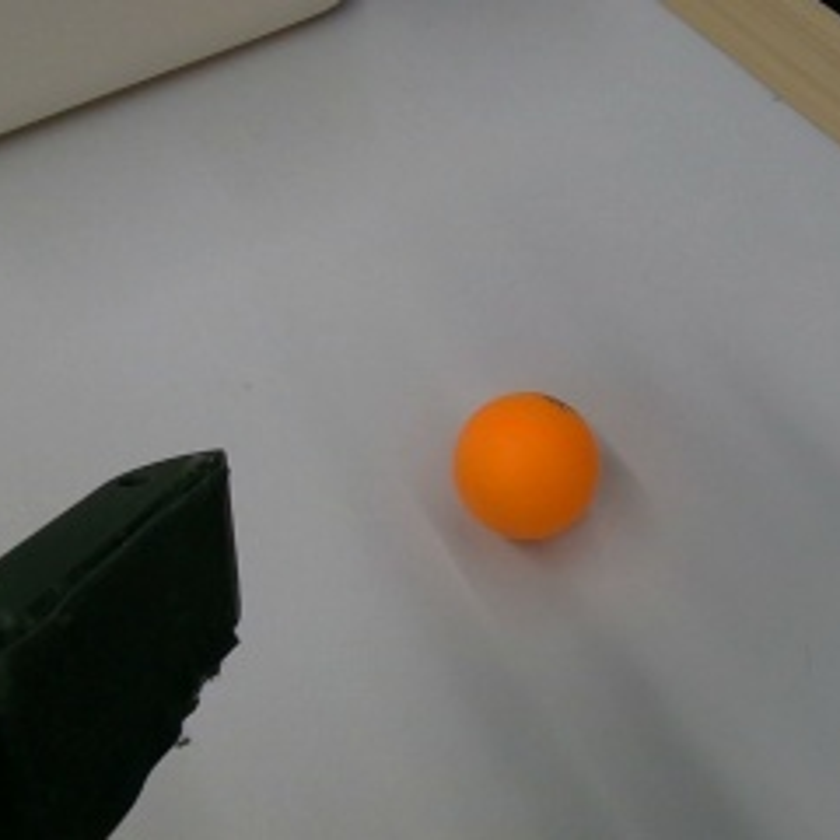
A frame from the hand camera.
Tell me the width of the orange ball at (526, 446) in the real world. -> Roughly 3.6 cm
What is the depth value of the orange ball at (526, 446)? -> Roughly 19.2 cm
